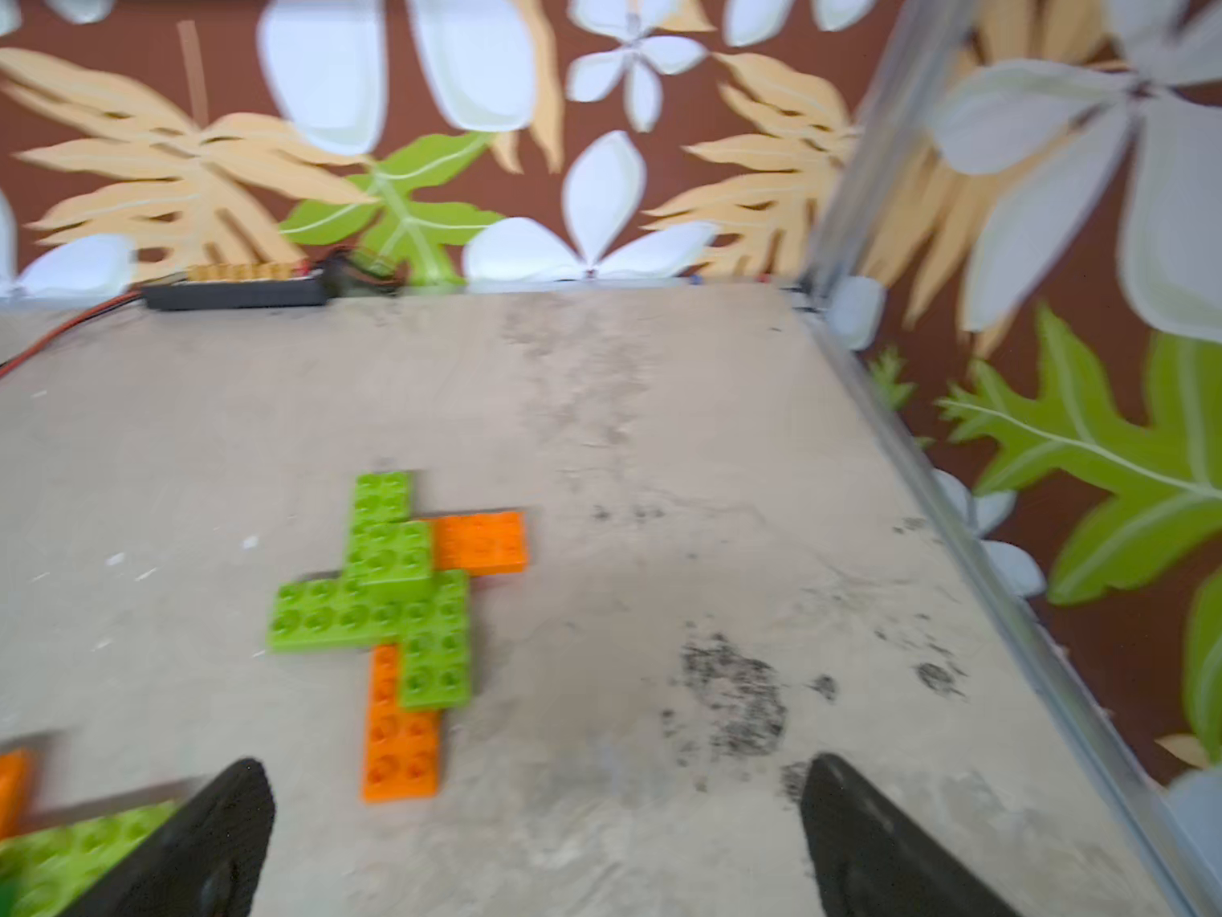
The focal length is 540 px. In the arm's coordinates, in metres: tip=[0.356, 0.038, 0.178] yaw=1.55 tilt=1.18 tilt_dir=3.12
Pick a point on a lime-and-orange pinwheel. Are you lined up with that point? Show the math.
Lime-and-orange pinwheel: at (399, 601)
Where the gripper would land if it went straight down: (526, 898)
Offset right in the image ≈ -0.065 m
Offset up in the image ≈ 0.109 m
Image right, in the arm's axes = (cos(yaw), sin(yaw)) = (cos(1.55), sin(1.55)) = (0.021, 1.000)
Image up, in the arm's axes = (-sin(yaw), cos(yaw)) = (-1.000, 0.021)
Move = offset right × image right + offset up × image up = -0.065 × (0.021, 1.000) + 0.109 × (-1.000, 0.021) = (-0.110, -0.063) m
New position = tip + move = (0.356, 0.038) + (-0.110, -0.063) = (0.246, -0.025) m
Distance to move = √((-0.110)² + (-0.063)²) = 0.127 m
Lined up (within 0.02 m)? 0.127 ≥ 0.02, so no
